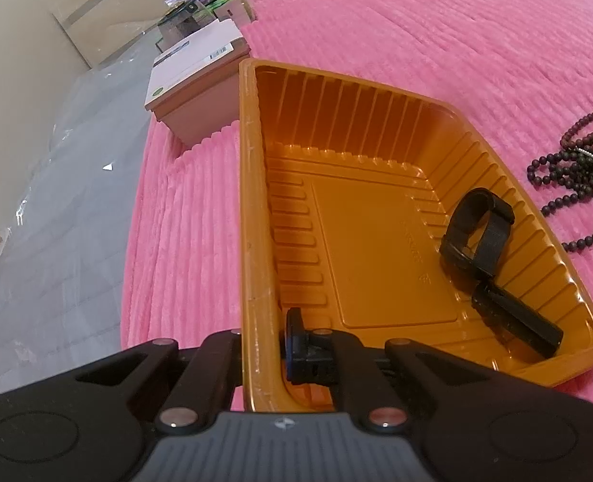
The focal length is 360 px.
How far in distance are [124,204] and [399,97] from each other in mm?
430

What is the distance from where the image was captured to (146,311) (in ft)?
1.161

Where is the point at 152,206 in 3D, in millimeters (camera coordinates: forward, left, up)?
(461, 198, 47)

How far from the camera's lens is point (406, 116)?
0.290m

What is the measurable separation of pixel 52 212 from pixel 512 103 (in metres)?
0.828

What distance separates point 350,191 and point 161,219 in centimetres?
27.4

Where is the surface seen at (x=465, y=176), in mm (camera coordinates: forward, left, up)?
(271, -143, 53)

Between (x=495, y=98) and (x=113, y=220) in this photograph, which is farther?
(x=113, y=220)

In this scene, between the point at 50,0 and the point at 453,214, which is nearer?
the point at 453,214

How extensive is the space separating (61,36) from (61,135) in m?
0.909

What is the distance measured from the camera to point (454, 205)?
275 mm

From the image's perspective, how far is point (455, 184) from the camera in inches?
10.98

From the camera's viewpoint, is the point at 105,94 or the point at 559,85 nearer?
the point at 559,85

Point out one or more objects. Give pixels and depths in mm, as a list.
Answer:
- orange tray (253, 211): 143 mm
- pink bedspread (460, 20): 438 mm

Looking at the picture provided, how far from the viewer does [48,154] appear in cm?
90.7

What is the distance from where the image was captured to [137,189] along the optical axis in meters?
0.507

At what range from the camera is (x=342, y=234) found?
0.777 feet

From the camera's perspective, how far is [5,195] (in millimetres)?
796
